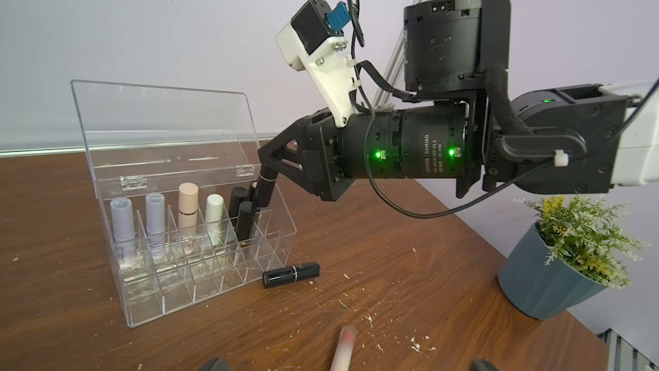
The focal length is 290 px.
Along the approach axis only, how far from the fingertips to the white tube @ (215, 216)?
I'd say 24.7 centimeters.
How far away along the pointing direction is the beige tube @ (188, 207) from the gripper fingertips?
Around 22.2 centimeters forward.
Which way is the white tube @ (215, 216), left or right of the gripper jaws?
From what I can see, left.
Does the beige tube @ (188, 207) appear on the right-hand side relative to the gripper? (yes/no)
No
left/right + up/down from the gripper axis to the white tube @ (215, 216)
Go 15.9 centimeters left and 8.8 centimeters down.
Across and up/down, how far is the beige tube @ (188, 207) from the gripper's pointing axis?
It's 17.5 centimeters left and 6.4 centimeters down.
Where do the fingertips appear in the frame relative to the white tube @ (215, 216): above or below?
In the frame, the fingertips are below the white tube @ (215, 216).
